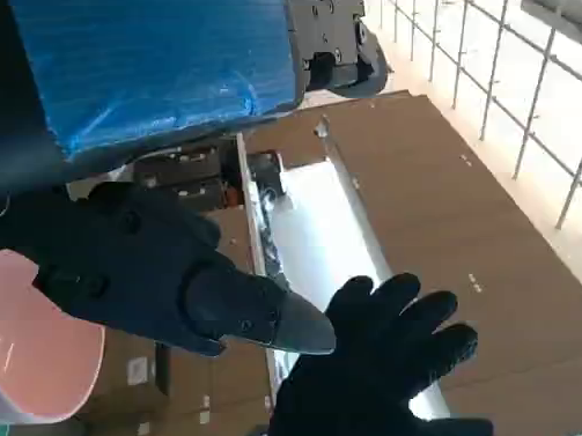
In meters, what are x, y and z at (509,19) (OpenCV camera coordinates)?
(1.616, -1.471, 3.245)

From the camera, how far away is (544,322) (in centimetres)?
210.6

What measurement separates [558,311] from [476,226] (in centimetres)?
64.2

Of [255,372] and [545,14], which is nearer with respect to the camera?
[255,372]

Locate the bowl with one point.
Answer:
(12, 337)

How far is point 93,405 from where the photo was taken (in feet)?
6.352

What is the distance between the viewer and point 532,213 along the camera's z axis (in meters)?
2.925

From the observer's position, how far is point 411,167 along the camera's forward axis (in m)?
3.006

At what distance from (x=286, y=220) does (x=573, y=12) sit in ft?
7.225

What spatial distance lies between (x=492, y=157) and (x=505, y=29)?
963mm

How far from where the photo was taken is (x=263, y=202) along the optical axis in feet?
10.338

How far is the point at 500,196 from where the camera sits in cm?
272.1

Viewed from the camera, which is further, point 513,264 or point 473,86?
point 473,86

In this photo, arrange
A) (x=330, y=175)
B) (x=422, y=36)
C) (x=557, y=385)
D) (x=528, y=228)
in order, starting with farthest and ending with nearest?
1. (x=422, y=36)
2. (x=330, y=175)
3. (x=528, y=228)
4. (x=557, y=385)

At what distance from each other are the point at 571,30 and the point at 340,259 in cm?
201.0

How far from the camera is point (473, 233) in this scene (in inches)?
100.24

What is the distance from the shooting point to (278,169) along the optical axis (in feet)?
10.412

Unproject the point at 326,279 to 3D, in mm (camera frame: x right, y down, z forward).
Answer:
(214, 362, 2688)
